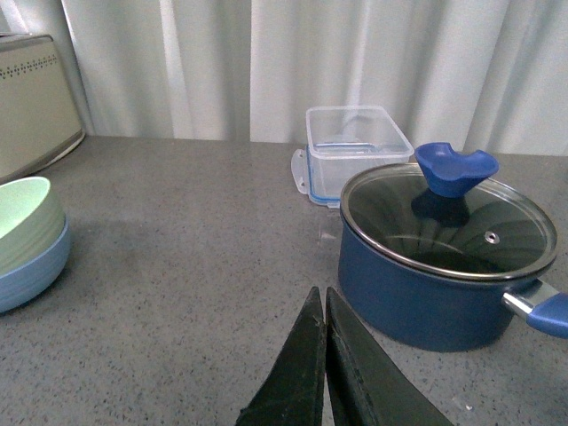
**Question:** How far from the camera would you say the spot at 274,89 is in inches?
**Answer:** About 23.4 inches from the camera.

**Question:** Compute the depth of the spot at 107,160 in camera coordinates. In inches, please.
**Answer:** Somewhere near 23.3 inches.

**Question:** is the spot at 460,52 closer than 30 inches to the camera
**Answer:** yes

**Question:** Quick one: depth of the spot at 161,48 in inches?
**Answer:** About 22.7 inches.

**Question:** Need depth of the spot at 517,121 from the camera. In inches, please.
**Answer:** Roughly 23.8 inches.

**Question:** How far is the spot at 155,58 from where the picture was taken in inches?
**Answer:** That's 23.3 inches.

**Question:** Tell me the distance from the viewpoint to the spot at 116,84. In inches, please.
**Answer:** Around 24.2 inches.

